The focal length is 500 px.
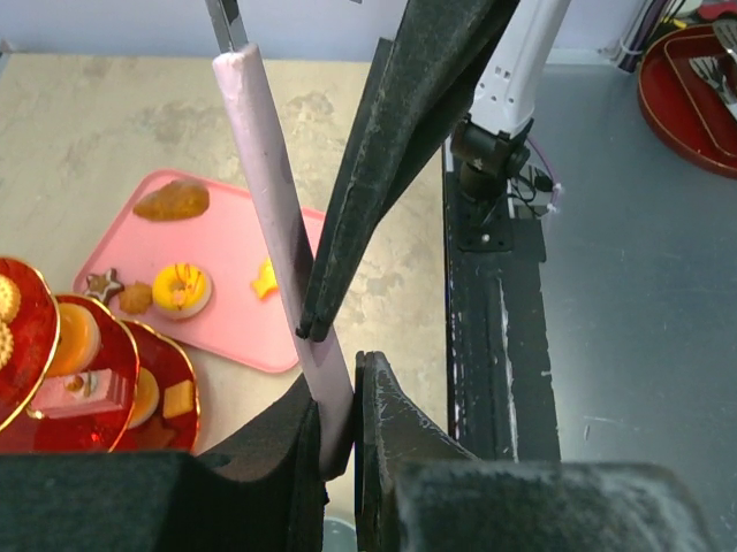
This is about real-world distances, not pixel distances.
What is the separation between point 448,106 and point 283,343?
1.626 ft

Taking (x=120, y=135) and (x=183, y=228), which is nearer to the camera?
(x=183, y=228)

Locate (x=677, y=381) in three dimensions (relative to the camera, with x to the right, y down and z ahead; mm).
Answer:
(354, 121, 554)

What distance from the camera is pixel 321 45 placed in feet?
2.667

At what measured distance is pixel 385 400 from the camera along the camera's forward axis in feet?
0.335

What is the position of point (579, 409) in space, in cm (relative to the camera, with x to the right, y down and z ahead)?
(23.5, 14.9, 54.1)

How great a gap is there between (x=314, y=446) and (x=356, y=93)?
0.757m

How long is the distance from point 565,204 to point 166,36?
0.680 meters

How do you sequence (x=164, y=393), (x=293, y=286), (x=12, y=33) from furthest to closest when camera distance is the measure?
(x=12, y=33), (x=164, y=393), (x=293, y=286)

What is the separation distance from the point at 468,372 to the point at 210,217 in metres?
0.389

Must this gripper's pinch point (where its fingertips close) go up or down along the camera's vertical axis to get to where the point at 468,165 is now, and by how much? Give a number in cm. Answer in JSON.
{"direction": "up", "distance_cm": 16.4}

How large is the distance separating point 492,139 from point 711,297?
34.6 cm

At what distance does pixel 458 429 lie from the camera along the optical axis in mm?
537

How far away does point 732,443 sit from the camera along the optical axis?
522 millimetres

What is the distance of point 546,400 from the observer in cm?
54.6

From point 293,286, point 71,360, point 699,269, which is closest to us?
point 293,286

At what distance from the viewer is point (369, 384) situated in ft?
0.370

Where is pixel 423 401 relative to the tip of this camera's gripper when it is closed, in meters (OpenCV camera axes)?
(0.067, 0.115, 0.406)

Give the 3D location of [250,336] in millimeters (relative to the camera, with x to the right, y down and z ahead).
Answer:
(-139, 72, 588)

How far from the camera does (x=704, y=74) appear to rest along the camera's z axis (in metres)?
0.752

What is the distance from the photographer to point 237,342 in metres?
0.585

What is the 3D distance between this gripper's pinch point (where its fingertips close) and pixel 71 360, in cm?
38.3

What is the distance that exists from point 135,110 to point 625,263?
2.410 feet

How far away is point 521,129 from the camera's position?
51.8cm

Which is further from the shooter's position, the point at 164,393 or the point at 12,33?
the point at 12,33

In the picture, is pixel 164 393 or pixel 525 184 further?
pixel 525 184

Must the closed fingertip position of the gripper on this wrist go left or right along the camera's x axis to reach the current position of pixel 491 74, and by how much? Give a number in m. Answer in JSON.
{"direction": "right", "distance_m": 0.124}
